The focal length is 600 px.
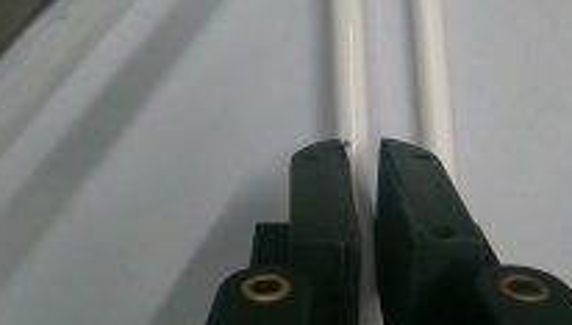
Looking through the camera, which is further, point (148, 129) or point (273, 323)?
point (148, 129)

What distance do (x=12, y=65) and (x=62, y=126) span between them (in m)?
0.02

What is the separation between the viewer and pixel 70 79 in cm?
12.6

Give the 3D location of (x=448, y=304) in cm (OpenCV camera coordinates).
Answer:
(2.0, 1.7, 7.3)

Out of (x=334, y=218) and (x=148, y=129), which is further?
(x=148, y=129)

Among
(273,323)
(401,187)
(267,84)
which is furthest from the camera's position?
(267,84)

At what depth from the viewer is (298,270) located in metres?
0.08

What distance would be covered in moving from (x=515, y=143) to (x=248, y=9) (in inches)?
2.59

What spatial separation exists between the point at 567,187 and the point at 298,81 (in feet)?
0.20

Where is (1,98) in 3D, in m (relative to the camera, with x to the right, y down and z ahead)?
(-0.057, -0.013, 0.123)

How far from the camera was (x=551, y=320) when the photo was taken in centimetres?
6.2

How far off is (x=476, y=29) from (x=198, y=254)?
0.08 meters

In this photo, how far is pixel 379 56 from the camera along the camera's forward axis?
0.13m

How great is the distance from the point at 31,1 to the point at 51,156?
0.03 metres

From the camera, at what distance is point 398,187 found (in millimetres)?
85

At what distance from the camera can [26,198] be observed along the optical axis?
0.11 m

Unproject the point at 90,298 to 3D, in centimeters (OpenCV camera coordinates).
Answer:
(-3.4, 2.4, 10.7)

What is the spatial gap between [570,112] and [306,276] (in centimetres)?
8.9

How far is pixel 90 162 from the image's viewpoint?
0.388 ft

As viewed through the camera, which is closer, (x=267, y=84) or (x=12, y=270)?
(x=12, y=270)

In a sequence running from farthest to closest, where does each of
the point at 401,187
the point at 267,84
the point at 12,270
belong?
the point at 267,84 → the point at 12,270 → the point at 401,187

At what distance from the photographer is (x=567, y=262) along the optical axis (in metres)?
0.12

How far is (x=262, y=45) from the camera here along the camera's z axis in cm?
13.3
